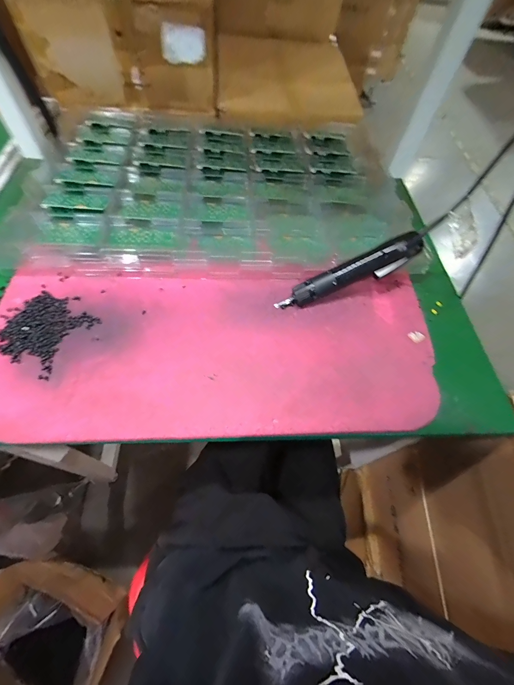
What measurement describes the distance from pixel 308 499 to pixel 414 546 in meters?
0.260

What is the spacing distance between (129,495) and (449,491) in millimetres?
947

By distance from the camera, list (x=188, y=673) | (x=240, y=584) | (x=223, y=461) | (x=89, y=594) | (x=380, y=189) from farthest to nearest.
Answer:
(x=89, y=594)
(x=380, y=189)
(x=223, y=461)
(x=240, y=584)
(x=188, y=673)

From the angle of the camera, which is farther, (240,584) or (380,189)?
(380,189)

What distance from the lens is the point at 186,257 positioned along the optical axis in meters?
0.461

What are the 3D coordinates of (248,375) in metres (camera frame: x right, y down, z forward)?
(-0.011, 0.043, 0.404)

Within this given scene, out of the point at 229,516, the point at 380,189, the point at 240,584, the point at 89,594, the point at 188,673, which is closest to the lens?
the point at 188,673

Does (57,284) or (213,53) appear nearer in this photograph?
(57,284)

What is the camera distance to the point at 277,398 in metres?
0.392

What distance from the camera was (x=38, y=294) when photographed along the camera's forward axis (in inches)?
17.33

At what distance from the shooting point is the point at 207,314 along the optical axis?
1.444 feet

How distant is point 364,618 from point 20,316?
52.7 centimetres

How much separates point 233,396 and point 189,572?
9.60 inches

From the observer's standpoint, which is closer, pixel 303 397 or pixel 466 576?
pixel 303 397

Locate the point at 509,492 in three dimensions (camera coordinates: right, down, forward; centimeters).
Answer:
(34.6, 20.6, 41.7)

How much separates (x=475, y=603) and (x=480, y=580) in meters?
0.034

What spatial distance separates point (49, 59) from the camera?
87.1cm

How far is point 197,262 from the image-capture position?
46.6 centimetres

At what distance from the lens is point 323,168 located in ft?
2.009

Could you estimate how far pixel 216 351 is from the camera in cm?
41.5

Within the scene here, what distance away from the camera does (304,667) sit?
0.691 ft

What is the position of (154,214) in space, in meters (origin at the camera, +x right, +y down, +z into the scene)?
(-0.173, -0.215, 0.512)

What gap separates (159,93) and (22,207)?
2.618 feet
